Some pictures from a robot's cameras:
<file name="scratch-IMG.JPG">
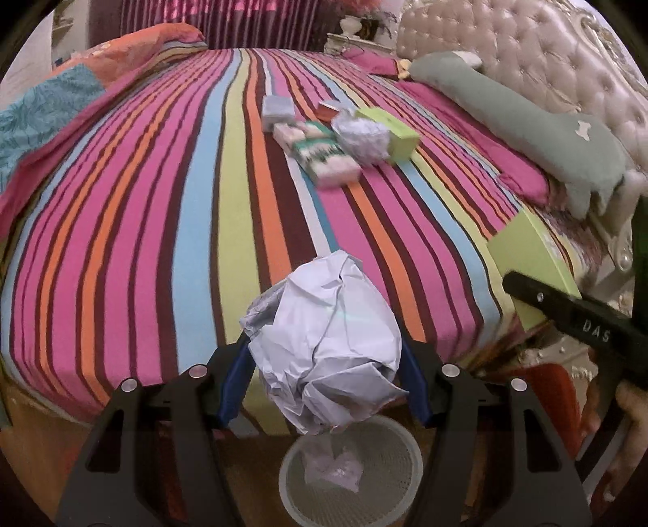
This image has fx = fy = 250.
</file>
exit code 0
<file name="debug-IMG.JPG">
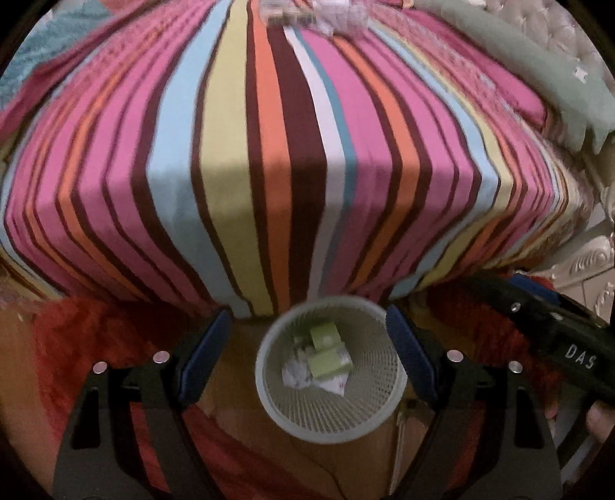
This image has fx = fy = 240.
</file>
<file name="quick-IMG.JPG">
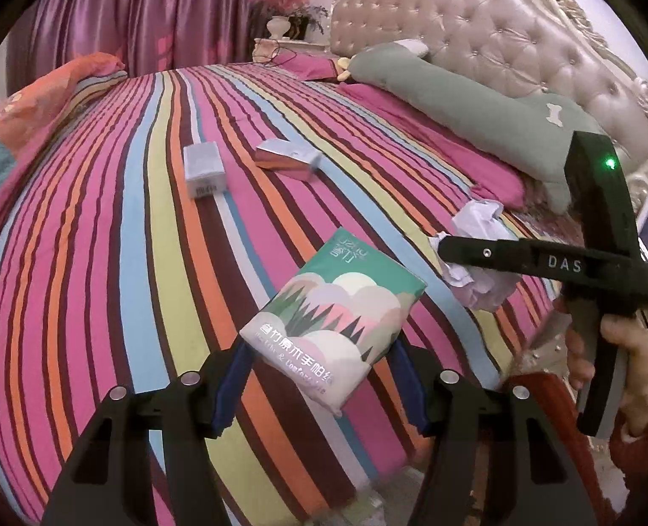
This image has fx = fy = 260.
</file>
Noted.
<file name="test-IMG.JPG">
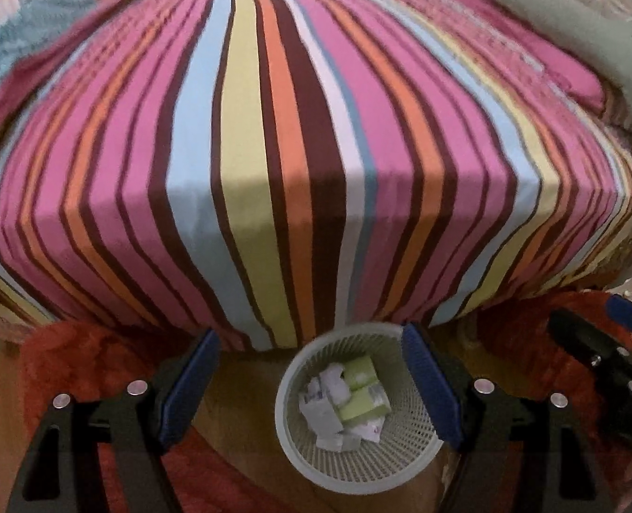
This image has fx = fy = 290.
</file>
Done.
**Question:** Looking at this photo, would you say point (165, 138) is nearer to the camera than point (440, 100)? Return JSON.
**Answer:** {"value": true}

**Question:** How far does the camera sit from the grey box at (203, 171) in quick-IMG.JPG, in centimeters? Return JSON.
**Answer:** {"value_cm": 26}

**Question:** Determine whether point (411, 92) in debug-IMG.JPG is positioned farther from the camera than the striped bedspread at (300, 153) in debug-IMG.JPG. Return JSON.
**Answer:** {"value": true}

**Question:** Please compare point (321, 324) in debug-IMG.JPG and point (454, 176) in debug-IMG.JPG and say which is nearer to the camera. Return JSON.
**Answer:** {"value": "point (454, 176) in debug-IMG.JPG"}

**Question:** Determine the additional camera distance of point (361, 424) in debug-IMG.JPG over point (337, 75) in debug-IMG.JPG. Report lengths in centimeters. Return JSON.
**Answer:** {"value_cm": 15}

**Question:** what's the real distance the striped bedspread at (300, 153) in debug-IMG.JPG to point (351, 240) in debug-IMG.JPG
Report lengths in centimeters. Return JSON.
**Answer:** {"value_cm": 10}

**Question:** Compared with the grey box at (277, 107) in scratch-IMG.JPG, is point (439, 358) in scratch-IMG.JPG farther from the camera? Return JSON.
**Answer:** {"value": false}

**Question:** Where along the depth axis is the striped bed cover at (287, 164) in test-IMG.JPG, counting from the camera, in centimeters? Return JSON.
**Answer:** {"value_cm": 18}

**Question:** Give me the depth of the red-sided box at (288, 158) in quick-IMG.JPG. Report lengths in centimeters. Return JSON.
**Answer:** {"value_cm": 31}

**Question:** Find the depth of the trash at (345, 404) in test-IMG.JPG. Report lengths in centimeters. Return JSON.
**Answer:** {"value_cm": 46}

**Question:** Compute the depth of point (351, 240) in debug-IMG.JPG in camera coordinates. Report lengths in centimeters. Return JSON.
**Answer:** {"value_cm": 21}

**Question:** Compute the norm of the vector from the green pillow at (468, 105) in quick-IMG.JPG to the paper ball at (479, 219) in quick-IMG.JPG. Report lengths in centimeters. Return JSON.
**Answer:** {"value_cm": 46}

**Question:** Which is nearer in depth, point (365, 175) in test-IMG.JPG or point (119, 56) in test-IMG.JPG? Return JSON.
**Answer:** {"value": "point (365, 175) in test-IMG.JPG"}

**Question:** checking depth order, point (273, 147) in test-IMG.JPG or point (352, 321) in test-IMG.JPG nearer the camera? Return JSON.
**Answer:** {"value": "point (273, 147) in test-IMG.JPG"}

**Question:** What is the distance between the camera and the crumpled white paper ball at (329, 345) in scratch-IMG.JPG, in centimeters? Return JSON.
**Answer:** {"value_cm": 7}

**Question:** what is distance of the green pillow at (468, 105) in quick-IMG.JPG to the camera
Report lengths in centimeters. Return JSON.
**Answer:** {"value_cm": 43}

